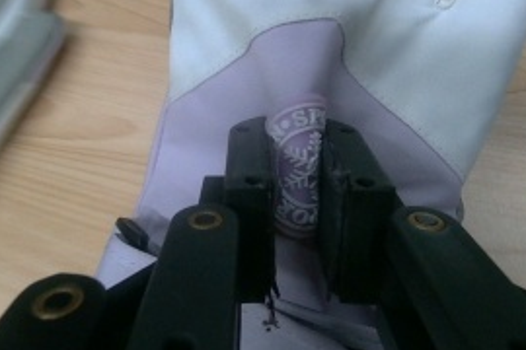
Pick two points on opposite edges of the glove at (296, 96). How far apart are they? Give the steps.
Real size ≈ 8.6 cm
Edge pixels: (171, 78), (489, 125)
Size in the image = √((489 - 171)² + (125 - 78)²) = 321 px
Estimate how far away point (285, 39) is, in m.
0.096
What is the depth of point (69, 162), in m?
0.197
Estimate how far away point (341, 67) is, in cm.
9.9
